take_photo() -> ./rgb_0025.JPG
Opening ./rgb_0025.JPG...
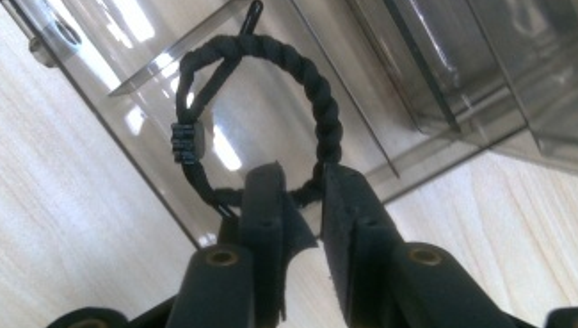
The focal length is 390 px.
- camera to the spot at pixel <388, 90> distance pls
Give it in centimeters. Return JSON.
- {"answer_cm": 16.4}
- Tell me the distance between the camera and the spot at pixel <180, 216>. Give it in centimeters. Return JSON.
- {"answer_cm": 16.9}
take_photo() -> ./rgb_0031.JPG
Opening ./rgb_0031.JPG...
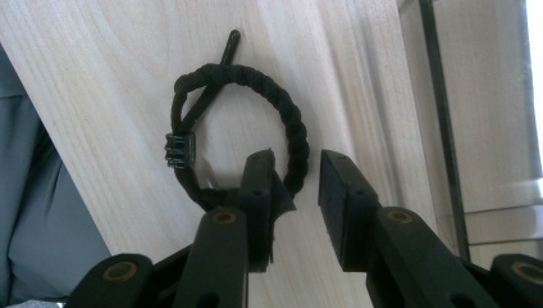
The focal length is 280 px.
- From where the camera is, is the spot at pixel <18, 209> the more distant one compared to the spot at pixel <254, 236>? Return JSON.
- {"answer": true}
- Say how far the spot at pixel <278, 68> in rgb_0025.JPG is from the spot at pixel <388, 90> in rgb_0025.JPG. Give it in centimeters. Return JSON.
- {"answer_cm": 4.7}
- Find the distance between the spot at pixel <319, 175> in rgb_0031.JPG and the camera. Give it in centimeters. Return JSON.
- {"answer_cm": 11.4}
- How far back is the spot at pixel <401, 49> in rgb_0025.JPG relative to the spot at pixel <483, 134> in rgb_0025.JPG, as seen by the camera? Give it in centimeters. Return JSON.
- {"answer_cm": 3.6}
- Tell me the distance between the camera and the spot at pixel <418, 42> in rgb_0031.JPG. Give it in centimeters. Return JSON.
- {"answer_cm": 10.4}
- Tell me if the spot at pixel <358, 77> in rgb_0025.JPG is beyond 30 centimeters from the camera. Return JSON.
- {"answer": false}
